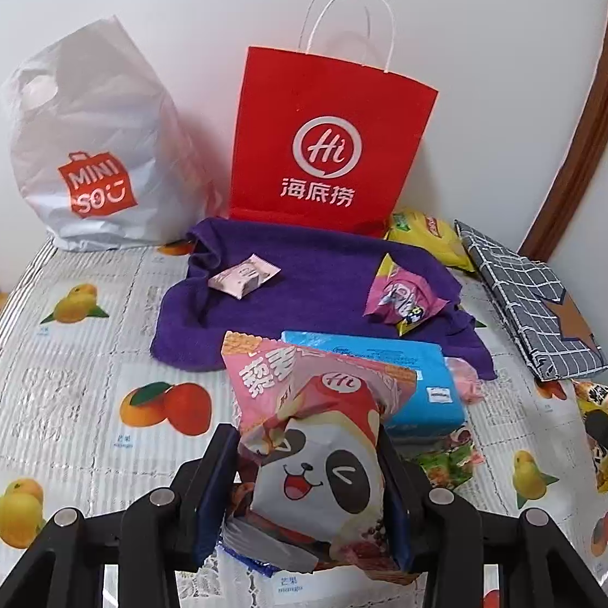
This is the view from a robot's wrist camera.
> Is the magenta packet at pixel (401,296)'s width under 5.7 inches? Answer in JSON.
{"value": true}
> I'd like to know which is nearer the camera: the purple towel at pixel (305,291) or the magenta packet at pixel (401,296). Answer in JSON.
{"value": "magenta packet"}
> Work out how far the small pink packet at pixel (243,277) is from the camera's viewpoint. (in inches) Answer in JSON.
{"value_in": 14.4}
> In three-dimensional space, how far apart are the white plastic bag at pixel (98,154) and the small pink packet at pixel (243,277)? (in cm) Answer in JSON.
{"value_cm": 22.5}
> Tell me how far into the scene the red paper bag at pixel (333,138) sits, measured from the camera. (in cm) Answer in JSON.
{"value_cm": 34.7}
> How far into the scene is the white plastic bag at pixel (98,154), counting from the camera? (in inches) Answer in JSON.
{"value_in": 10.7}
